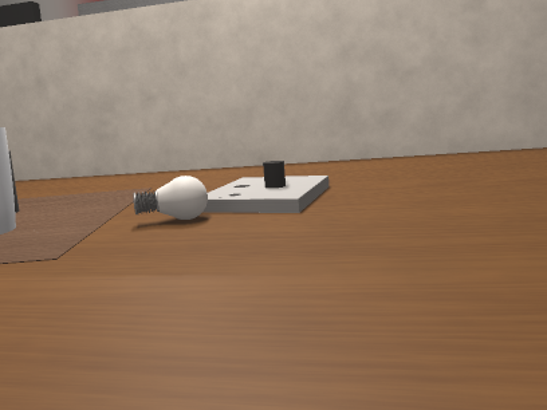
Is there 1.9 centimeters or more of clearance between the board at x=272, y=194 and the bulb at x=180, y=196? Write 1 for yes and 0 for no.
0
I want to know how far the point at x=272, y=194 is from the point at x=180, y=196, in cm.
approximately 11.0 centimeters
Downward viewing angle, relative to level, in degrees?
approximately 12°
